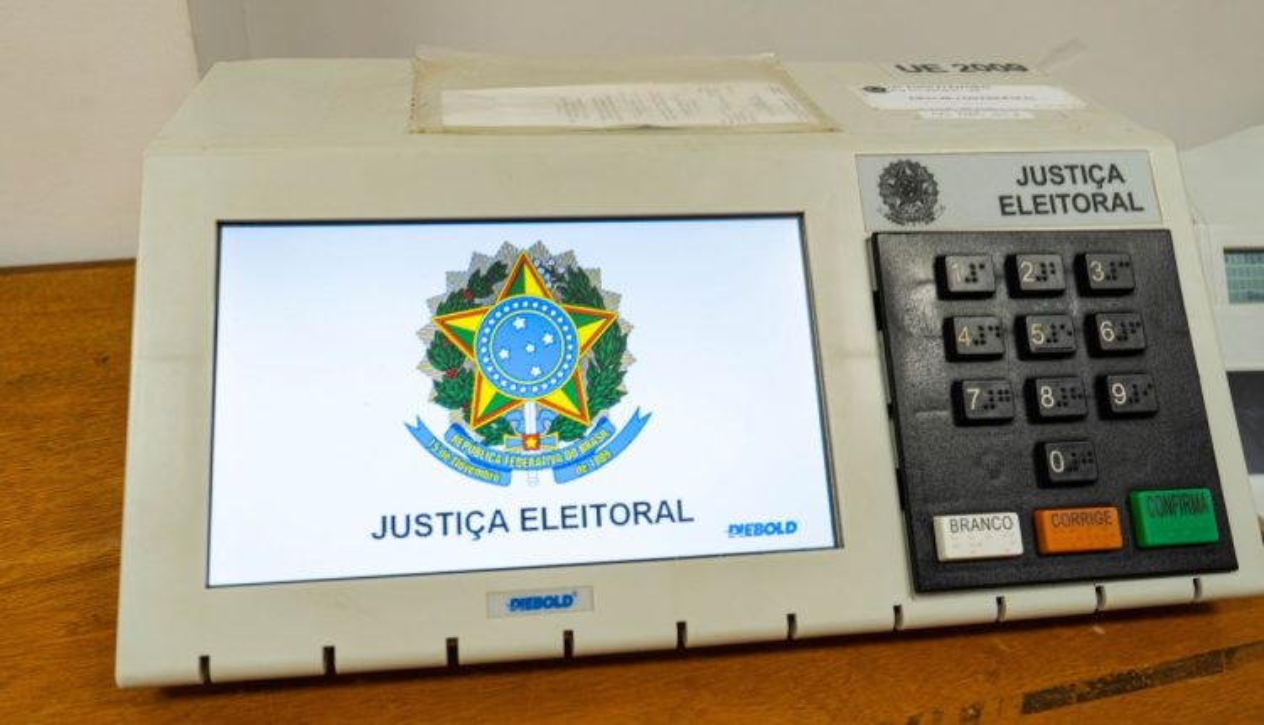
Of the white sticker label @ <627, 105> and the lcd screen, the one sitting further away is the white sticker label.
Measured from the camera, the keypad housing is 420 millimetres away.
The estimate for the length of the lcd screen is 213 millimetres.
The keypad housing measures 123 millimetres across.
